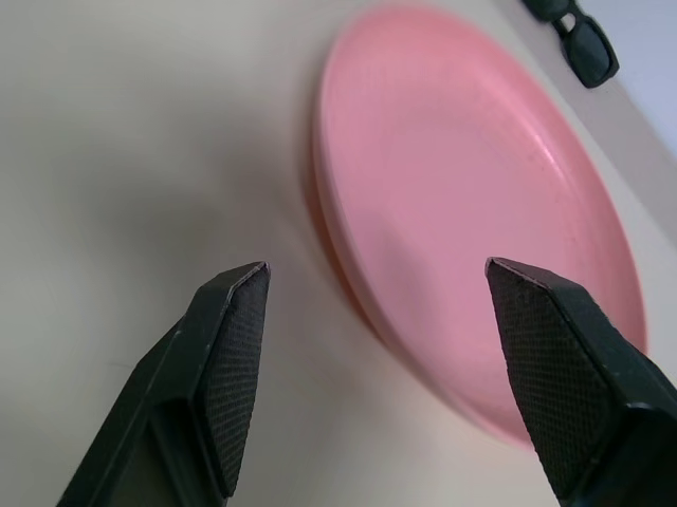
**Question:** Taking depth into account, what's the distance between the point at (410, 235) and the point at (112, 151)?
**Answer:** 108 mm

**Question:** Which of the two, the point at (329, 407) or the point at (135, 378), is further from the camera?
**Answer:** the point at (329, 407)

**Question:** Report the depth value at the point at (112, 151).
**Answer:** 116 mm

